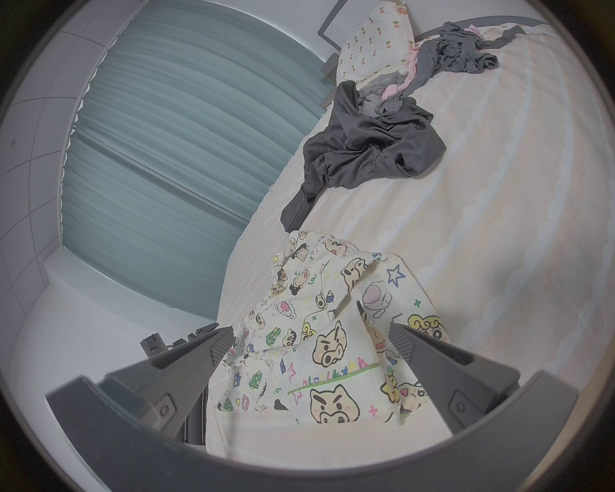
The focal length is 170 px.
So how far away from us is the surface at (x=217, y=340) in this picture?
0.072 meters
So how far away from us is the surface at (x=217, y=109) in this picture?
1.016 meters
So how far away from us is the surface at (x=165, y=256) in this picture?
1.516 meters
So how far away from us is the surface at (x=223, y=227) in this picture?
1.568 meters
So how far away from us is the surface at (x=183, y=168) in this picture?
1.170 meters
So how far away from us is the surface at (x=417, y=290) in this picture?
0.152 meters
